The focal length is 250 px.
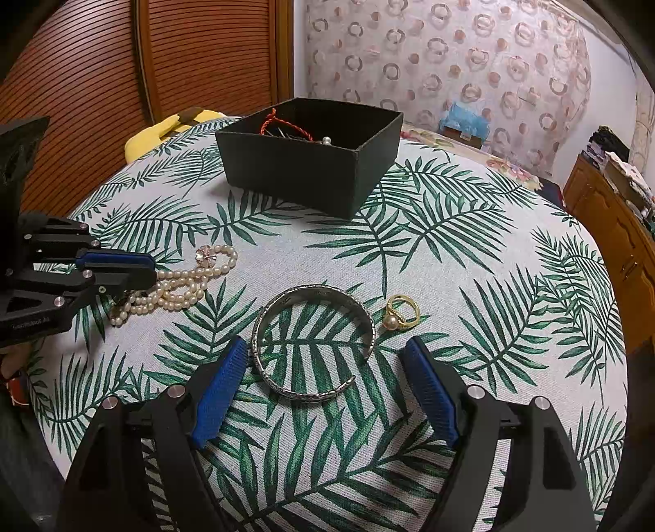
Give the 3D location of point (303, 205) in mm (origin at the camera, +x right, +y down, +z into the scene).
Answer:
(-18, -56, 193)

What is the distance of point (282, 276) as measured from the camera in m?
0.150

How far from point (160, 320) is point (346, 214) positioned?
0.145 metres

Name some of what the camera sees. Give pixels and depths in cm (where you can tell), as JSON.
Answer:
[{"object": "silver cuff bracelet", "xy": [311, 339]}, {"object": "slatted wooden door", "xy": [123, 61]}, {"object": "pearl", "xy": [401, 313], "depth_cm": 13.5}]

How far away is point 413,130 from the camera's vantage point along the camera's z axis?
108.2cm

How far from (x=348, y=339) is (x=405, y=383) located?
3.7cm

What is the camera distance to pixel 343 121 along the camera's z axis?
0.770 feet

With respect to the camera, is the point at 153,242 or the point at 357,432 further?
the point at 153,242

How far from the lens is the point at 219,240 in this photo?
0.558 feet

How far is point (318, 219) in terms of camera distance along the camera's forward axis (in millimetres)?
183

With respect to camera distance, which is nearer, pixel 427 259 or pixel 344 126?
pixel 427 259

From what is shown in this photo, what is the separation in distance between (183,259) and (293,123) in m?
0.196

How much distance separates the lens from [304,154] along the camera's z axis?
15.4 centimetres

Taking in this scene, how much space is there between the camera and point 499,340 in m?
0.121

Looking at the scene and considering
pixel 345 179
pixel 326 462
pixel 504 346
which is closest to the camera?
pixel 326 462

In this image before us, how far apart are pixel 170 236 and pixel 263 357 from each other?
5.16 inches

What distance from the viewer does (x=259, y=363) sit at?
0.112m

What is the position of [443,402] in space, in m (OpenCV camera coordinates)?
(0.039, 0.042, 0.070)
